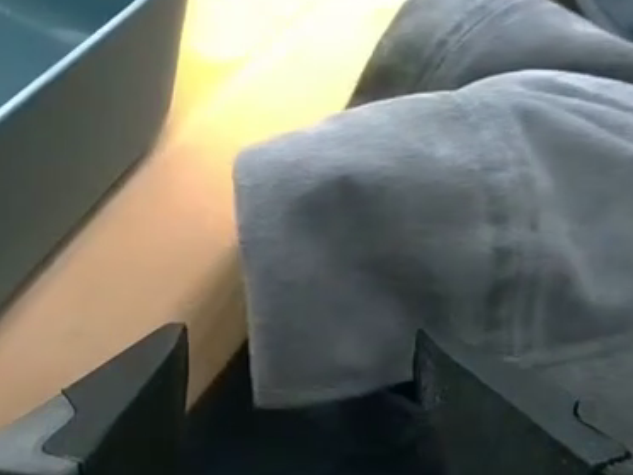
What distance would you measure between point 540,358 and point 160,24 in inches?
5.37

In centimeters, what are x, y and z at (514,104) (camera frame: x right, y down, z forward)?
(4.4, -3.0, 12.9)

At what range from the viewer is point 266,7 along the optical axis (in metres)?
0.274

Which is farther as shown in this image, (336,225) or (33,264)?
(33,264)

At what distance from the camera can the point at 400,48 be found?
19.7 centimetres

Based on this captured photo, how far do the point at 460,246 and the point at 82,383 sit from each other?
0.256ft

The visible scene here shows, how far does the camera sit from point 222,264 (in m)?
0.184

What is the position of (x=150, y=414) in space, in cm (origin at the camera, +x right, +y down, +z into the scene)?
(-2.4, 2.5, 7.6)

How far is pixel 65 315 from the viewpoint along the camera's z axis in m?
0.162

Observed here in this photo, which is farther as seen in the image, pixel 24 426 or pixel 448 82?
pixel 448 82

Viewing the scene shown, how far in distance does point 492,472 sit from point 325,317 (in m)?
0.042

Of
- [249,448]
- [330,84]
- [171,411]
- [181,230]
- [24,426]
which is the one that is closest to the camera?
[24,426]

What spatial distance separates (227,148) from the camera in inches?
8.49

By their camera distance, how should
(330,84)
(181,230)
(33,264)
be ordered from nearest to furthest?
(33,264), (181,230), (330,84)

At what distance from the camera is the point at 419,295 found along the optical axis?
0.385ft

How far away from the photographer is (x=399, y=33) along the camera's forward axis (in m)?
0.200

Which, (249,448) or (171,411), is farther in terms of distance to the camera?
(249,448)

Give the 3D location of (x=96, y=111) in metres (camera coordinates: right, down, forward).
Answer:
(-0.062, -0.036, 0.152)

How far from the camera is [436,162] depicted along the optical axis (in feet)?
0.378

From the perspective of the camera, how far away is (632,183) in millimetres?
130

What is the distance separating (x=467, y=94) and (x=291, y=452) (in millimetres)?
99

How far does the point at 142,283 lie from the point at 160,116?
0.065 meters

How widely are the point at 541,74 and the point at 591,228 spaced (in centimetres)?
4.6
